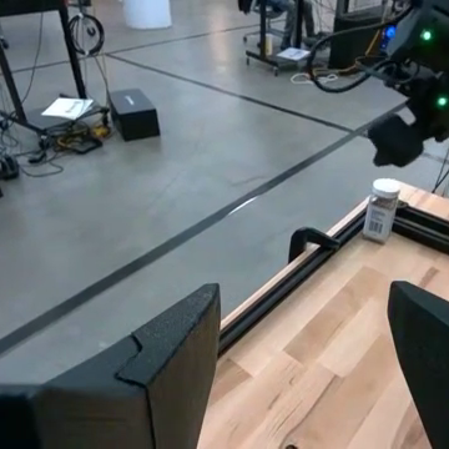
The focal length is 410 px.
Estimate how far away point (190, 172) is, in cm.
270.5
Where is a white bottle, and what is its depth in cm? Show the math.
Location: (383, 200)
Edge pixels: (376, 241), (386, 179)
Span in pixels = sqrt((386 - 376)^2 + (241 - 179)^2) = 63 px
Actual span: about 11.2 cm
Depth = focal length * actual span / span in pixels = 410 * 11.2 / 63 = 72.9 cm
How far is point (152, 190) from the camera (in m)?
2.524
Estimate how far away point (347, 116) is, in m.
3.529
